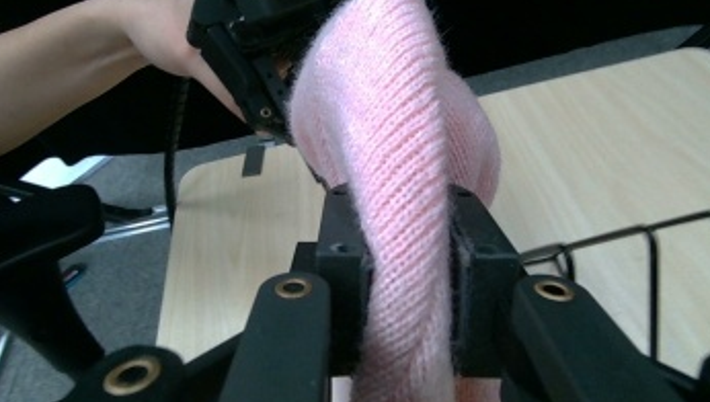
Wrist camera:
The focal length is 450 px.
the point at (x=341, y=78) or the point at (x=692, y=210) farther away: The point at (x=692, y=210)
deeper of the point at (x=9, y=345) and the cloth at (x=390, y=113): The point at (x=9, y=345)
depth to the point at (x=528, y=189): 405 mm
the point at (x=343, y=290) depth value: 79 mm
the point at (x=298, y=279) camera distance: 73 mm
the point at (x=553, y=355) to the point at (x=343, y=290) dist: 35 mm
estimated depth of the point at (x=553, y=355): 58 mm
the point at (x=692, y=210) to the point at (x=9, y=345) straight line: 1524 mm
